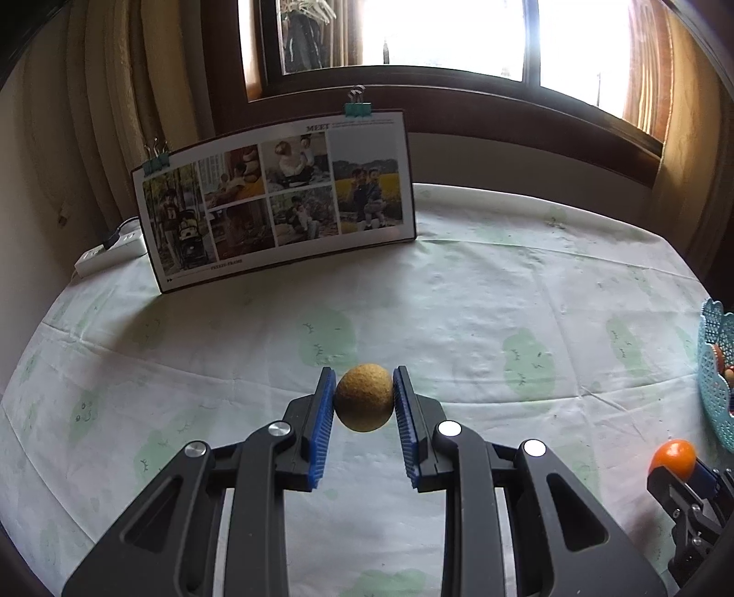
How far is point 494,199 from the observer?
342mm

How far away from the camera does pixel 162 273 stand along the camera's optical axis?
9.81 inches

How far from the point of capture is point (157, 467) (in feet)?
0.421

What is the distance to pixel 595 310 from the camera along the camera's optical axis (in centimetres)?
21.1

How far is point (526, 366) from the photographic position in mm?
180

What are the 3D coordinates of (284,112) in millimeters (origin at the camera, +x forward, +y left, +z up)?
(540, 190, 453)

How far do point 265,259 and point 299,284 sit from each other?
51 mm

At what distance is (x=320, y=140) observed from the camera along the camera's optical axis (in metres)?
0.237

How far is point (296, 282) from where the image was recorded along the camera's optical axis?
0.259 metres

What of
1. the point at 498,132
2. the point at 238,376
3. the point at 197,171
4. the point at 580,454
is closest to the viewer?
the point at 580,454

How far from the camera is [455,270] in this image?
261 mm

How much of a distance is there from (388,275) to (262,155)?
0.168 metres

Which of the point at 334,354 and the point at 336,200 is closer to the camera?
the point at 334,354

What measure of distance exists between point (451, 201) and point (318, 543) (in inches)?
15.03

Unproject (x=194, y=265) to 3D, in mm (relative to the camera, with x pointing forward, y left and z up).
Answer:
(257, 178, 40)

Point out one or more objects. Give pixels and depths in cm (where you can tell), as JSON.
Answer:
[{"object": "photo board", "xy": [276, 206], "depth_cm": 25.5}, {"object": "white power strip", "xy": [108, 252]}, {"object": "small round brown fruit", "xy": [363, 397], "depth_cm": 10.7}]

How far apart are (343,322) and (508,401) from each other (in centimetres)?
13.6

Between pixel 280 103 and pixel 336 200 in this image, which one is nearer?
pixel 336 200
